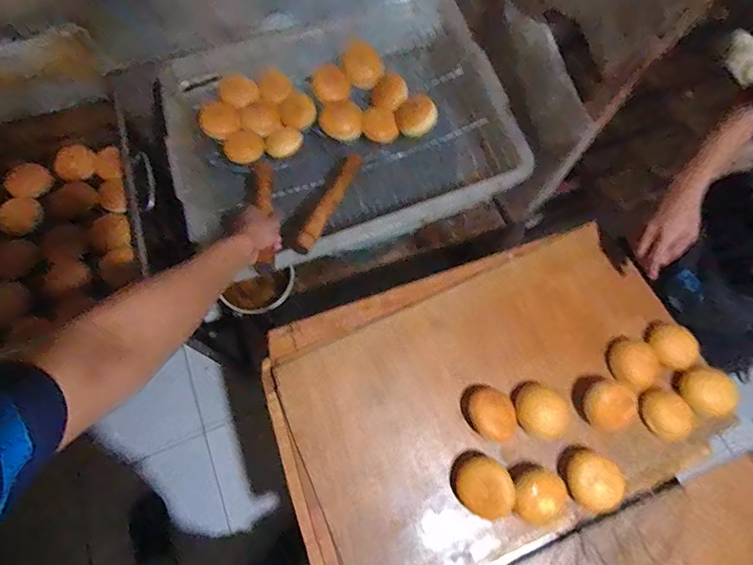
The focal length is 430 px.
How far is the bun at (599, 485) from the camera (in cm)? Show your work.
Edge pixels: (595, 451), (595, 513)
Actual size ≈ 9.9 cm
Size in pixels = 513 - 451 = 62 px
Distance from the camera = focal length * actual size / size in pixels = 430 * 9.9 / 62 = 68.7 cm
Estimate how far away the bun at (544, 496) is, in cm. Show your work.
Edge pixels: (540, 466), (540, 525)
Actual size ≈ 9.1 cm
Size in pixels = 525 - 466 = 59 px
Distance from the camera = focal length * actual size / size in pixels = 430 * 9.1 / 59 = 66.3 cm
